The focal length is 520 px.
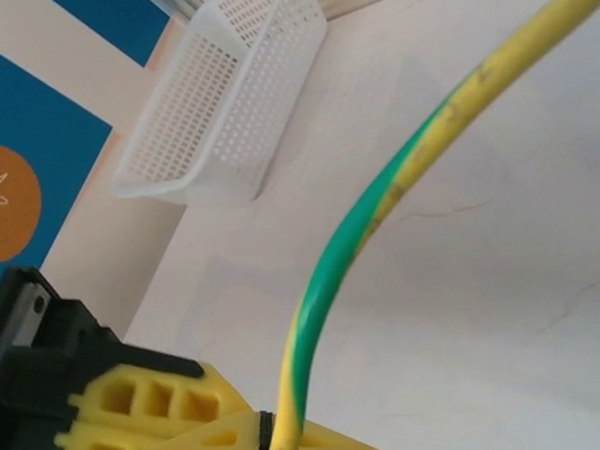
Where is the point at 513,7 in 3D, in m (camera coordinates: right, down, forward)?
(0.188, -0.192, 0.480)

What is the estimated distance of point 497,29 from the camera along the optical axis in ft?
1.580

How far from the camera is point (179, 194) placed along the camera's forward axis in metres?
0.590

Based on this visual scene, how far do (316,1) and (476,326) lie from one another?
18.82 inches

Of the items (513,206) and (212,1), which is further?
(212,1)

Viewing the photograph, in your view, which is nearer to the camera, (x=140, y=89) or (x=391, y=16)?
(x=391, y=16)

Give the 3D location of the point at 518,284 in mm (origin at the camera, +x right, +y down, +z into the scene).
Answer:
(143, 40, 348)

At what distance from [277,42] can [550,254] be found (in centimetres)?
39.7

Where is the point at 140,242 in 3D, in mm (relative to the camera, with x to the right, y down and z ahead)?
(-251, 28, 792)

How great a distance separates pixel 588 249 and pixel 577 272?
16mm

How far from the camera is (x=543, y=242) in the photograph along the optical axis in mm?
351

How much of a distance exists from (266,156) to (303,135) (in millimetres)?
51

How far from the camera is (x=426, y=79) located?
1.688 feet

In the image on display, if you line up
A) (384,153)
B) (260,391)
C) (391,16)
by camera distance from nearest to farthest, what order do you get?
(260,391) → (384,153) → (391,16)

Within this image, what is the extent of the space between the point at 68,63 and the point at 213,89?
215mm

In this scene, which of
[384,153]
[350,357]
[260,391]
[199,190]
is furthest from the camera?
[199,190]

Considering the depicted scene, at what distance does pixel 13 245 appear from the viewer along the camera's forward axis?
67.0 centimetres

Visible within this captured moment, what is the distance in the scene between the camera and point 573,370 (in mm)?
300

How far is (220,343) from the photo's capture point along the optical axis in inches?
21.19

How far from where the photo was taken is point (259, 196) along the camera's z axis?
62.4 cm

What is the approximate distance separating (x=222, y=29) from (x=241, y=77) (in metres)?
0.294

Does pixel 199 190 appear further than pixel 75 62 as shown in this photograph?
No

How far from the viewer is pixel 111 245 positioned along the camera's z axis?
761 millimetres
